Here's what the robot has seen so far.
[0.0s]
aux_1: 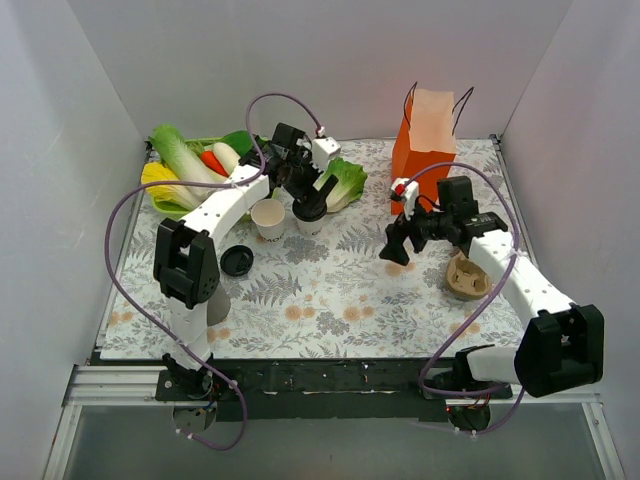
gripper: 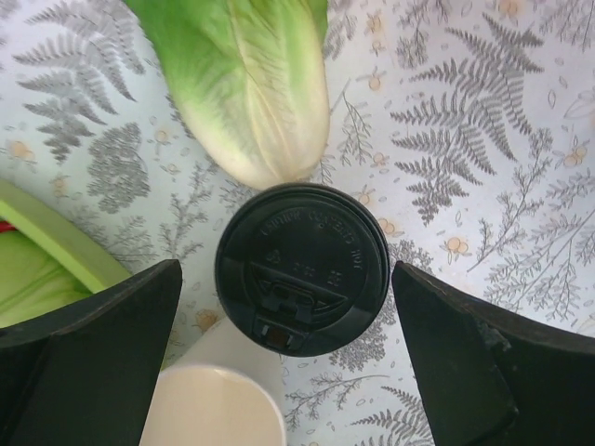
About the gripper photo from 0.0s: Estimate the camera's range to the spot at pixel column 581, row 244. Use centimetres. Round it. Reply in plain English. The spot at pixel column 581, row 244 sits 28 centimetres from the camera.
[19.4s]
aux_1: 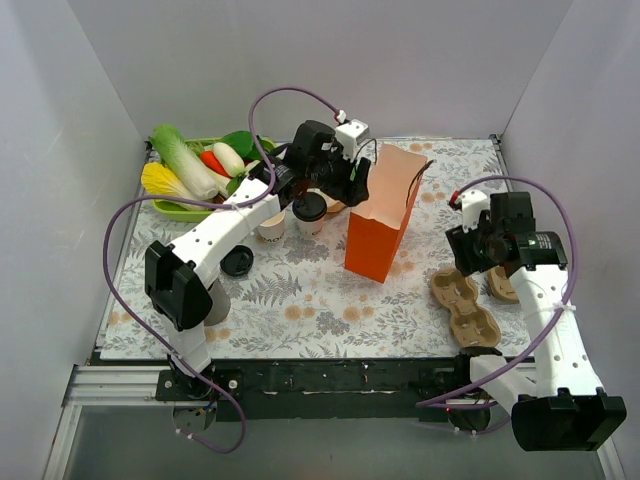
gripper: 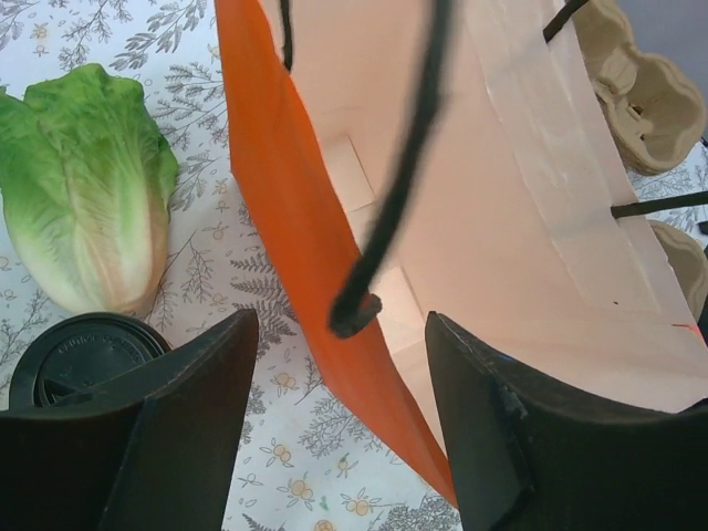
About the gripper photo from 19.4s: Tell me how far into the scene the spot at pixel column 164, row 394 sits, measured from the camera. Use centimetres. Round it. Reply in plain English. The spot at pixel column 164, row 394 sits 8 centimetres from the camera.
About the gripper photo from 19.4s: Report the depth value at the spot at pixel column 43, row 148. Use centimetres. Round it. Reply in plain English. From the lens, the spot at pixel column 43, row 148 is about 27 centimetres away.
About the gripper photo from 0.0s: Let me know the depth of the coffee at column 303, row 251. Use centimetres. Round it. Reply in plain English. The camera sees the coffee at column 303, row 251 at a depth of 18 centimetres.
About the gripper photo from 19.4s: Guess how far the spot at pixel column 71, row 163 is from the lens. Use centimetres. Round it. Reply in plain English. By my estimate, the spot at pixel column 71, row 163 is 28 centimetres from the camera.
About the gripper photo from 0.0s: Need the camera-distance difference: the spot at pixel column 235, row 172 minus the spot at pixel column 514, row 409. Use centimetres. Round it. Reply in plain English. From the viewpoint, the spot at pixel column 235, row 172 is farther than the spot at pixel column 514, row 409 by approximately 15 centimetres.
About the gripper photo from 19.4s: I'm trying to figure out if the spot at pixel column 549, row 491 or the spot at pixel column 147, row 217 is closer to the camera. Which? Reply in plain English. The spot at pixel column 549, row 491 and the spot at pixel column 147, row 217 differ in depth, and the closer of them is the spot at pixel column 549, row 491.
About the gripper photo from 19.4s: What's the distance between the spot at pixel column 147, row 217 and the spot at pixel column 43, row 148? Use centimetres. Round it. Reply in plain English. The segment joining the spot at pixel column 147, row 217 and the spot at pixel column 43, row 148 has a length of 7 centimetres.
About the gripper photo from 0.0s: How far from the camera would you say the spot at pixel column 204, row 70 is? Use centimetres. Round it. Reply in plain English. Seen from the camera, the spot at pixel column 204, row 70 lies at a depth of 20 centimetres.
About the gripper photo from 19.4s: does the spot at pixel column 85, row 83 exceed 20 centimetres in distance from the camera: yes
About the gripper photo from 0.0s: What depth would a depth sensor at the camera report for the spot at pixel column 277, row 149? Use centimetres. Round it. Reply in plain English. From the lens, the spot at pixel column 277, row 149 is about 21 centimetres away.
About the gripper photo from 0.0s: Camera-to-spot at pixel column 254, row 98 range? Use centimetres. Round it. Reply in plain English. Seen from the camera, the spot at pixel column 254, row 98 lies at a depth of 20 centimetres.
